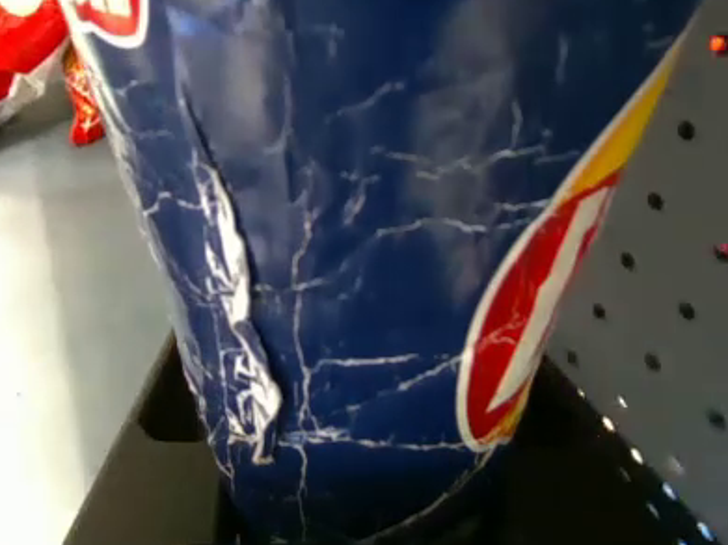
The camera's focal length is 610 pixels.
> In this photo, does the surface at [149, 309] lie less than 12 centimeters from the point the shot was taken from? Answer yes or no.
no
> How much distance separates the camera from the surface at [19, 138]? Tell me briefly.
Looks like 43.2 centimeters.
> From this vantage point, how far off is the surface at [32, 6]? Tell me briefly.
Maybe 39.6 centimeters.
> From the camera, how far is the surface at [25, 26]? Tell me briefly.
About 39.9 centimeters.
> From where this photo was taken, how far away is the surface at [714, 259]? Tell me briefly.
Around 18.7 centimeters.
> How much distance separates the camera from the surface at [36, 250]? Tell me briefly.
The surface at [36, 250] sits about 34.0 centimeters away.
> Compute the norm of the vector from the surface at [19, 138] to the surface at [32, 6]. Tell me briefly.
The distance is about 9.5 centimeters.
